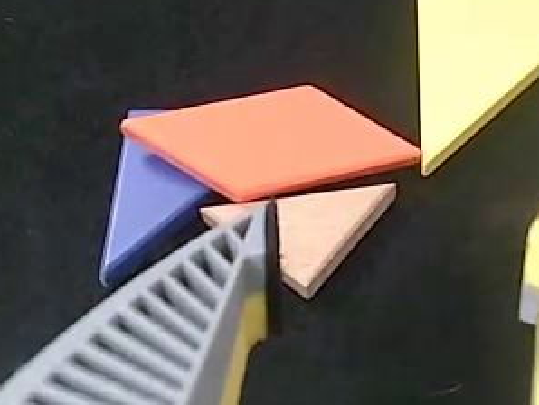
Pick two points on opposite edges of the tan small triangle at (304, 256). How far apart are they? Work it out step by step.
Physical span ≈ 2.4 cm
Opposite edges: (297, 196), (310, 297)
Span in pixels = √((310 − 297)² + (297 − 196)²) = 102 px
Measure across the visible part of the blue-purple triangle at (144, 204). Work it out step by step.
Physical span ≈ 3.1 cm
Opposite edges: (100, 275), (170, 163)
Span in pixels = √((170 − 100)² + (275 − 163)²) = 132 px
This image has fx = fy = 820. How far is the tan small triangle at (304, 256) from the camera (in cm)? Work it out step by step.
Distance from the camera = focal length × physical span / span in pixels = 820 × 2.4 / 102 = 19.3 cm
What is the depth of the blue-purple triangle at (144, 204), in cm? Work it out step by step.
Distance from the camera = focal length × physical span / span in pixels = 820 × 3.1 / 132 = 19.3 cm
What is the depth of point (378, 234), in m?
0.201
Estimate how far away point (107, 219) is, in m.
0.210
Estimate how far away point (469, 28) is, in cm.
22.9
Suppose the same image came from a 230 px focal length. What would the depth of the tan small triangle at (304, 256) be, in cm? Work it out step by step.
Distance from the camera = focal length × physical span / span in pixels = 230 × 2.4 / 102 = 5.4 cm
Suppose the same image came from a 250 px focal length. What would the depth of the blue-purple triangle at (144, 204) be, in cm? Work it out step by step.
Distance from the camera = focal length × physical span / span in pixels = 250 × 3.1 / 132 = 5.9 cm
